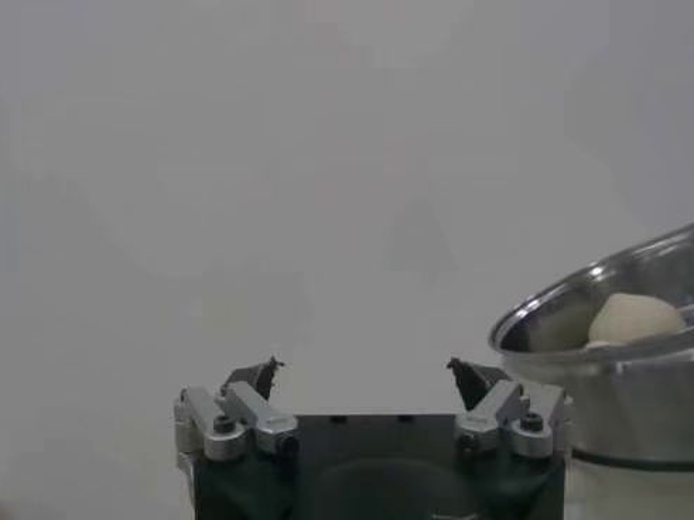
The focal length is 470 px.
Distance of point x=311, y=331 from the lens?
A) 141mm B) 584mm C) 1189mm D) 287mm

B

From the camera's point of view, which is nearer: point x=530, y=154 or point x=648, y=394?
A) point x=648, y=394 B) point x=530, y=154

A

If I'm looking through this camera, how far away is point x=47, y=130?
A) 1333mm B) 859mm C) 356mm D) 553mm

D

How far does point x=126, y=133 lie from the point of view of this shot?
A) 558mm B) 958mm

A

depth from camera for point x=321, y=140
A) 572mm B) 239mm C) 883mm D) 370mm

A

Is point x=618, y=154 less than 400mm away from where the picture was taken?
A) Yes B) No

B

I want to know how far point x=618, y=154 is from point x=47, y=130.
A) 1497mm B) 701mm

B

